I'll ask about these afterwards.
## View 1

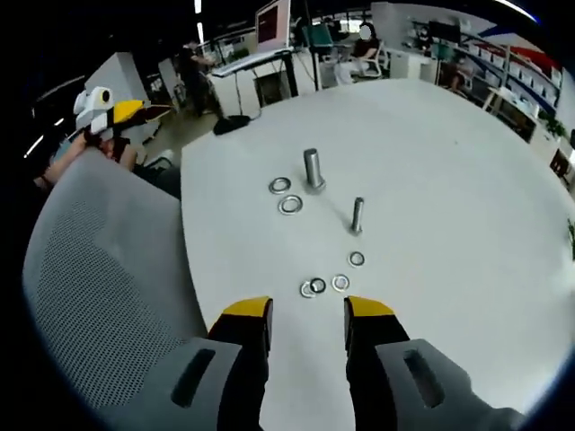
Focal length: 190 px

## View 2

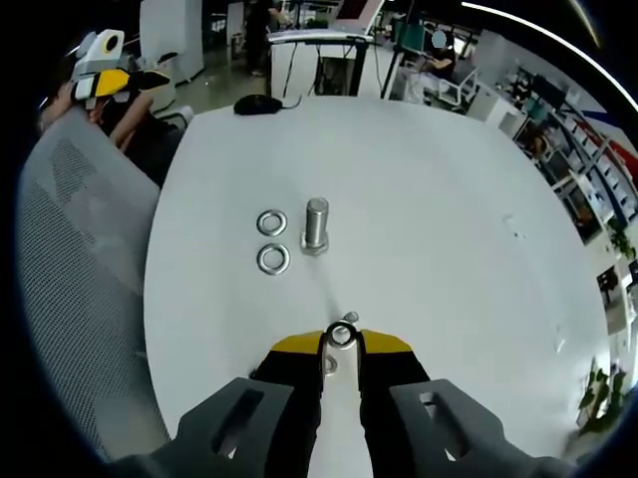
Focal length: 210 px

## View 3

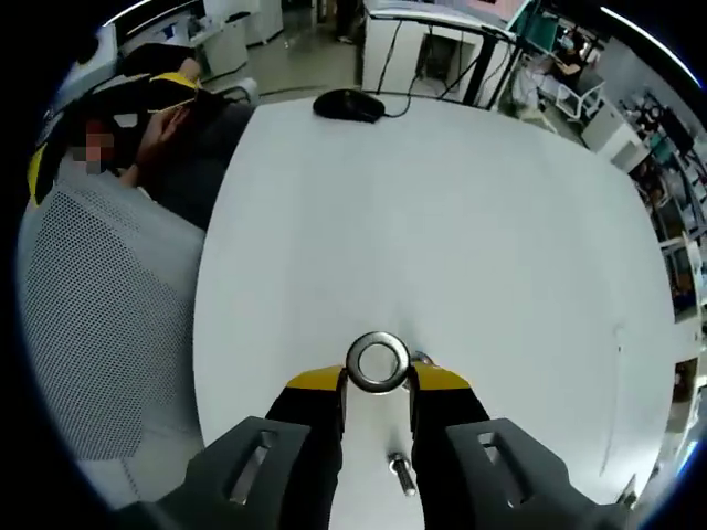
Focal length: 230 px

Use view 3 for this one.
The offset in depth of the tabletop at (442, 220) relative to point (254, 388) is seven centimetres.
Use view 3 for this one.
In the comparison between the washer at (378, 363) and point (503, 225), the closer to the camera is the washer at (378, 363).
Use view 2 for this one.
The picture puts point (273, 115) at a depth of thirty-eight centimetres.
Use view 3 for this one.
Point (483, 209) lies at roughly twenty-six centimetres from the camera.
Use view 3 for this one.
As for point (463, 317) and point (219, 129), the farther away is point (219, 129).
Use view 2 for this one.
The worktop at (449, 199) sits thirty centimetres from the camera.
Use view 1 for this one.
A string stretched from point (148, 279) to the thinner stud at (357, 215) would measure twenty-eight centimetres.
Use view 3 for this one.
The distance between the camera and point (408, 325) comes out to twenty-one centimetres.
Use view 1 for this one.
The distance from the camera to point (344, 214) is twenty-five centimetres.
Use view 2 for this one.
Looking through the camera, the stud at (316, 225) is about nineteen centimetres away.
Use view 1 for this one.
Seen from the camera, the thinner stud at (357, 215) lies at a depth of twenty centimetres.
